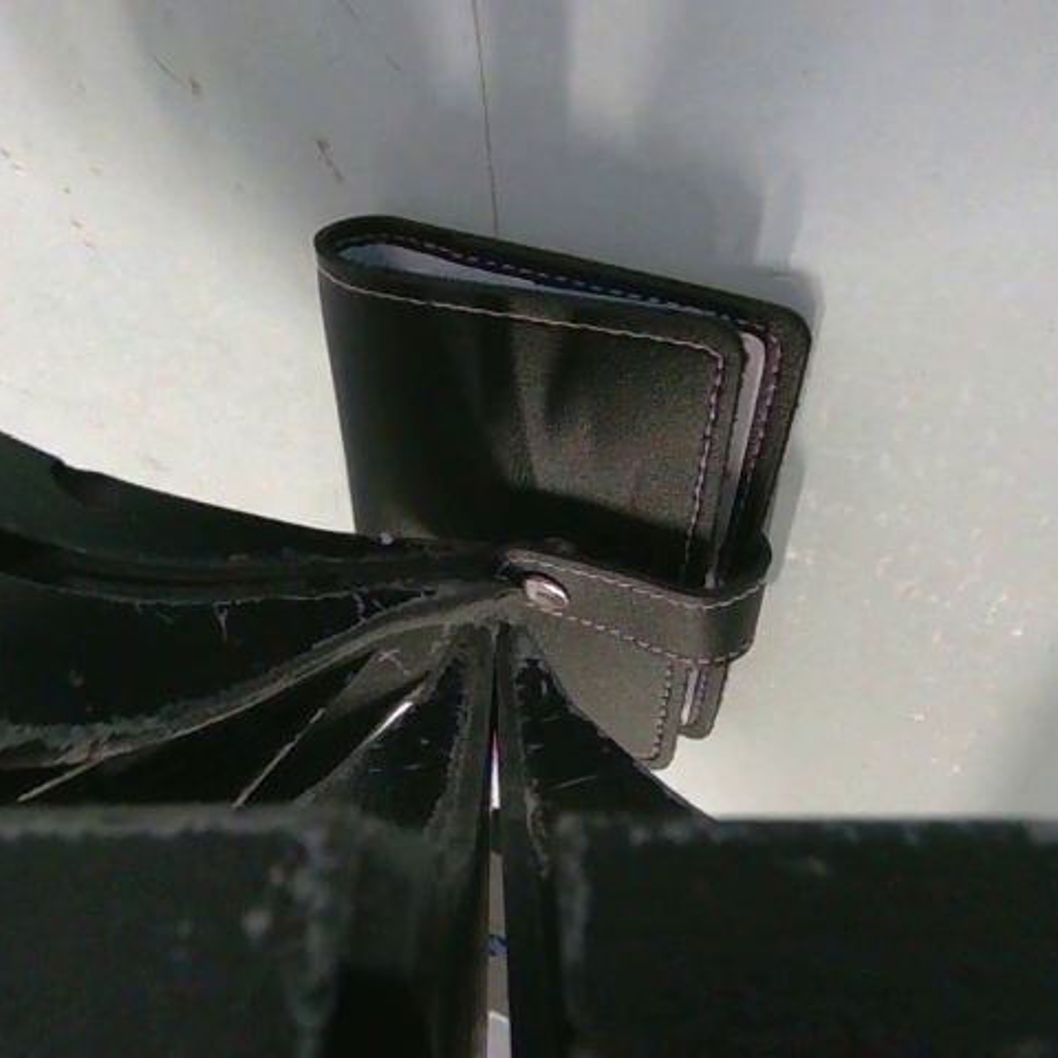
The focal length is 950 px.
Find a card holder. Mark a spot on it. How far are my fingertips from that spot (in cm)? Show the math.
Where the fingertips would meet: pixel (496, 642), depth ≈ 14.9 cm
Card holder: pixel (565, 386), depth ≈ 14.7 cm
Forward = object depth - fingertip depth = 14.7 - 14.9 = -0.2 cm
Right of the fingertips ≈ 1.1 cm
Down from the fingertips ≈ -4.0 cm
Distance = √(forward² + right² + down²) = √((-0.2)² + 1.1² + (-4.0)²) = 4.2 cm
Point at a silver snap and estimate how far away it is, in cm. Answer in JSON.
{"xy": [547, 594], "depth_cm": 17.1}
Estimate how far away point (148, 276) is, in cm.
19.3
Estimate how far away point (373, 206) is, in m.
0.159
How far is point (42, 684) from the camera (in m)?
0.087
